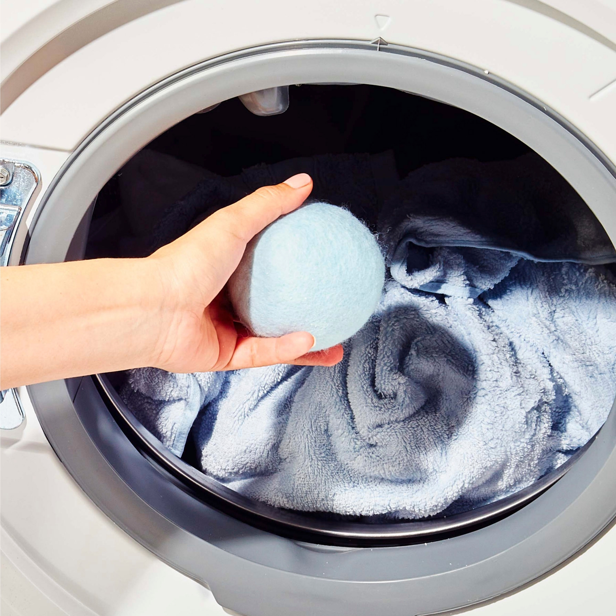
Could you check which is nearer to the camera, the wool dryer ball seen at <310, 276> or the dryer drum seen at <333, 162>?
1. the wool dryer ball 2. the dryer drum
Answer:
1.
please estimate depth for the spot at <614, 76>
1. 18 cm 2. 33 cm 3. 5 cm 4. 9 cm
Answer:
2.
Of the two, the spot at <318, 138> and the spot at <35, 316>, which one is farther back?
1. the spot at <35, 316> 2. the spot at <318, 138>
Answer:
2.
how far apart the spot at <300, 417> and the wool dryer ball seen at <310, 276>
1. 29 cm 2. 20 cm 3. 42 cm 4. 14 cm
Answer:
4.
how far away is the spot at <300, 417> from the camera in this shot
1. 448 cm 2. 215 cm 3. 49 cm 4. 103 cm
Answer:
3.
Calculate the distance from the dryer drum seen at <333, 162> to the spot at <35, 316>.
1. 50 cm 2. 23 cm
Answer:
2.
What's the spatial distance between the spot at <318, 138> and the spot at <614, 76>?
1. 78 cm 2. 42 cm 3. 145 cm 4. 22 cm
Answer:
4.
